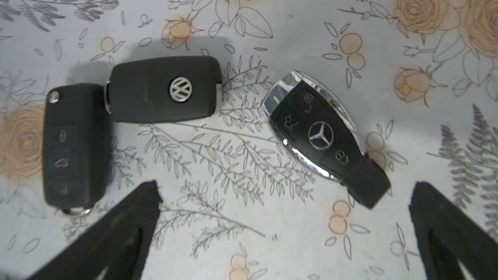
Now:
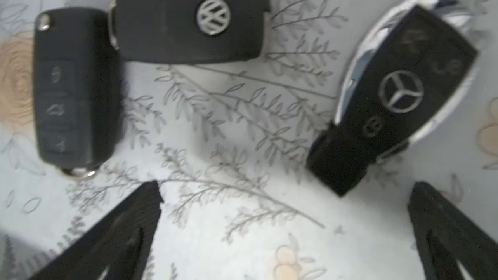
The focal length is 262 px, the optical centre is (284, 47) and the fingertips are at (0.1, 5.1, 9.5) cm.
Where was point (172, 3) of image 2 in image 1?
[152, 81]
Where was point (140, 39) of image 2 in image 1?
[129, 106]
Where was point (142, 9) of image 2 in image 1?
[131, 86]
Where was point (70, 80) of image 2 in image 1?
[74, 139]
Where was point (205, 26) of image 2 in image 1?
[175, 96]
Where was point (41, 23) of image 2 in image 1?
[52, 97]
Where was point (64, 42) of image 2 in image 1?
[70, 111]
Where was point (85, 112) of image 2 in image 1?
[85, 163]
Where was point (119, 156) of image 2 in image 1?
[108, 196]
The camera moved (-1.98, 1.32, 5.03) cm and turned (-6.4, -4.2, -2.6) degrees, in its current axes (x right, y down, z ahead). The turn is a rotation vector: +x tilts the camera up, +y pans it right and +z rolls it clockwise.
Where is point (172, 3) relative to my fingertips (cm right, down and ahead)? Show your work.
Same point in image 1: (152, 81)
Lens distortion: small, but non-square pixels can throw off triangulation
Depth ≈ 9.9 cm
Right of the camera = (x - centre x) · depth / focal length = (172 - 284) · 9.9 / 262 = -4.2 cm
Down from the camera = (y - centre y) · depth / focal length = (3 - 47) · 9.9 / 262 = -1.7 cm
Offset = (right, down, depth) - fingertips = (-4.2, -1.7, 9.9) - (0.1, 5.1, 9.5) = (-4.3, -6.8, 0.4) cm
Between the fingers? no
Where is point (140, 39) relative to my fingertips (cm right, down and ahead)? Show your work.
Same point in image 1: (129, 106)
Lens distortion: small, but non-square pixels can throw off triangulation
Depth ≈ 10.2 cm
Right of the camera = (x - centre x) · depth / focal length = (140 - 284) · 10.2 / 262 = -5.6 cm
Down from the camera = (y - centre y) · depth / focal length = (39 - 47) · 10.2 / 262 = -0.3 cm
Offset = (right, down, depth) - fingertips = (-5.6, -0.3, 10.2) - (0.1, 5.1, 9.5) = (-5.7, -5.4, 0.7) cm
Between the fingers? no
